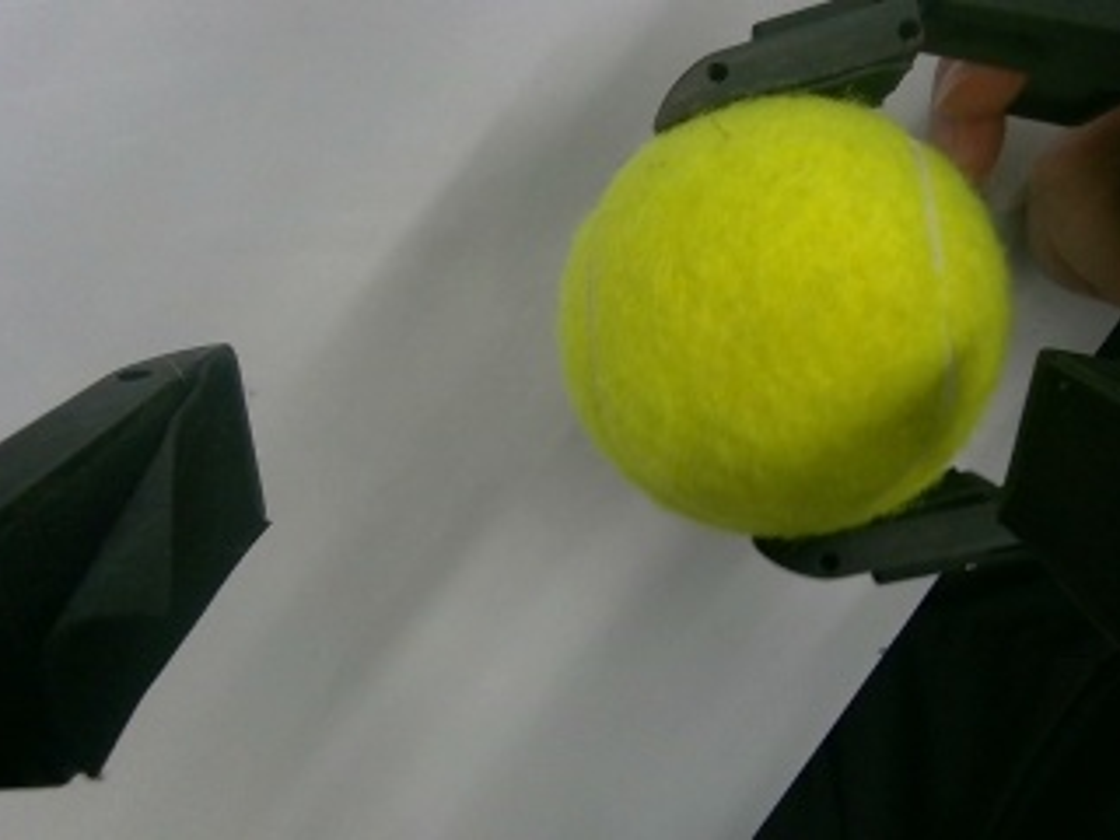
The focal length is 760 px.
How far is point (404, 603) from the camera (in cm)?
18.9
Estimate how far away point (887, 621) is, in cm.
21.5
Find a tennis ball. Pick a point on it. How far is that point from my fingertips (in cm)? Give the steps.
Where the fingertips would meet: at (632, 387), depth ≈ 10.8 cm
Tennis ball: at (785, 306), depth ≈ 9.2 cm
Forward = object depth − fingertip depth = 9.2 − 10.8 = -1.6 cm
Right of the fingertips ≈ 1.8 cm
Down from the fingertips ≈ -0.9 cm
Total distance = √(forward² + right² + down²) = √((-1.6)² + 1.8² + (-0.9)²) = 2.6 cm
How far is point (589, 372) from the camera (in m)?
0.107
